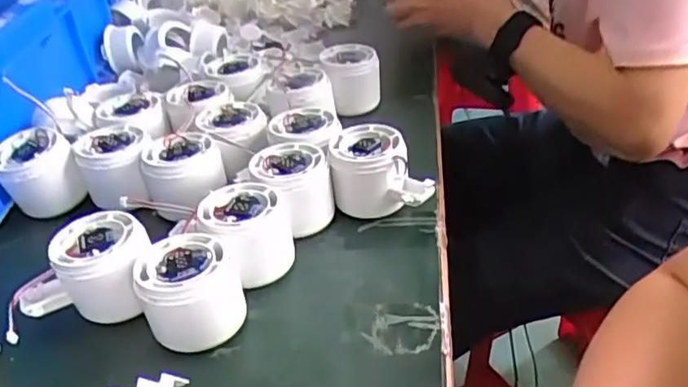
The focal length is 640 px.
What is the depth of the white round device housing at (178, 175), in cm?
49.6
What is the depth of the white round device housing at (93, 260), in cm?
41.0
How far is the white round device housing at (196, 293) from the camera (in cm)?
38.9
